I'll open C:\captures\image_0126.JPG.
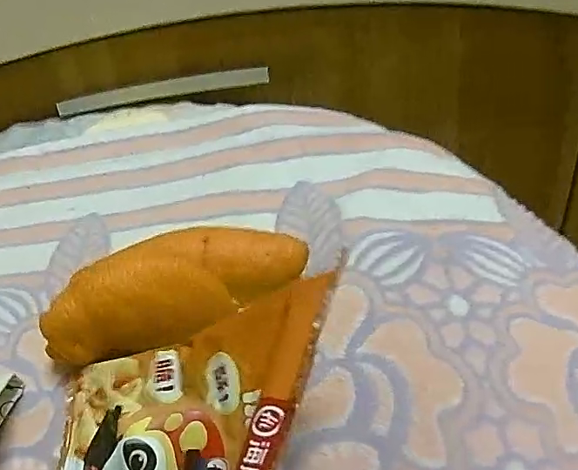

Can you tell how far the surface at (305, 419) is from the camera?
5.9 in.
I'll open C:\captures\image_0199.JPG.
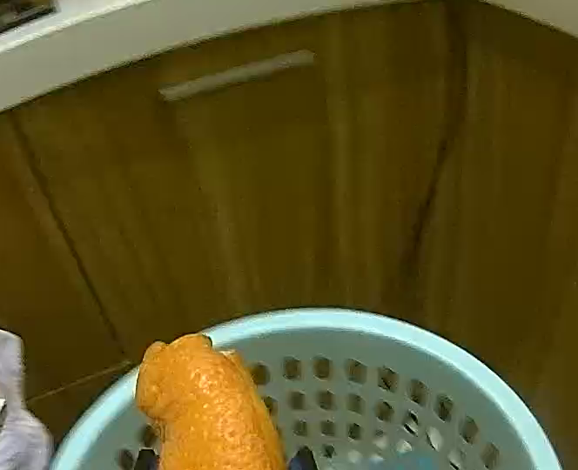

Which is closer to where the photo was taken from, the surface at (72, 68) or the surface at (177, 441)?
The surface at (177, 441).
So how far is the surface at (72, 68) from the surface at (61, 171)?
3.9 in.
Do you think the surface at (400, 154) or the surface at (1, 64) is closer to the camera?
The surface at (1, 64).
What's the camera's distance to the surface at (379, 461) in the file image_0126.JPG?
5.4 in.
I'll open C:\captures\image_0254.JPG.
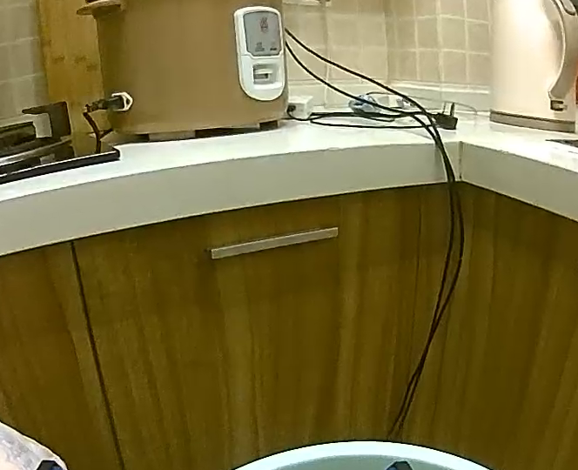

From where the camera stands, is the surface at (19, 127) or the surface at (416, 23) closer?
The surface at (19, 127).
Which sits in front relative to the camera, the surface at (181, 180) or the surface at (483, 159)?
The surface at (181, 180).
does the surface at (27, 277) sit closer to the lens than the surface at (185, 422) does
Yes.
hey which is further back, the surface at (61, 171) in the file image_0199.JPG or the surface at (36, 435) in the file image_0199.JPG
The surface at (61, 171) in the file image_0199.JPG.
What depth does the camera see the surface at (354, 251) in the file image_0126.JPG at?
7.9 in.
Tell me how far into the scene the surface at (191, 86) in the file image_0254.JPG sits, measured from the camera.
25.0 in.
